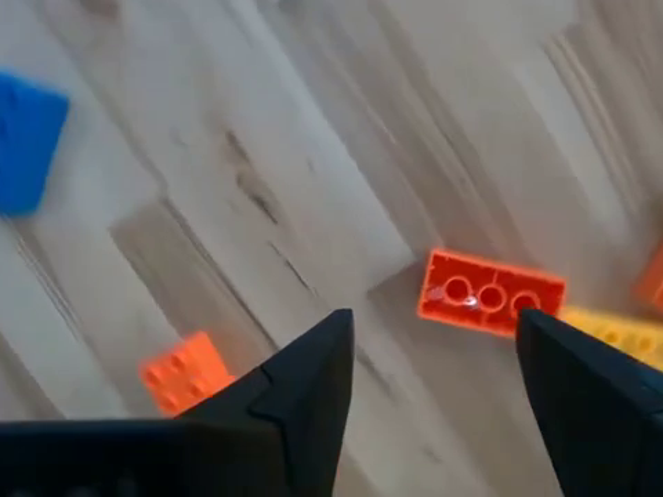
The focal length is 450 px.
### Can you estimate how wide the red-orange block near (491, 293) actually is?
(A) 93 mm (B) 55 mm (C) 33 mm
(C)

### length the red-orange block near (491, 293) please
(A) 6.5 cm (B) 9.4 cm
(A)

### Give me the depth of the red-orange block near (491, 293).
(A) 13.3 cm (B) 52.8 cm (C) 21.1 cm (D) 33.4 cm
(C)

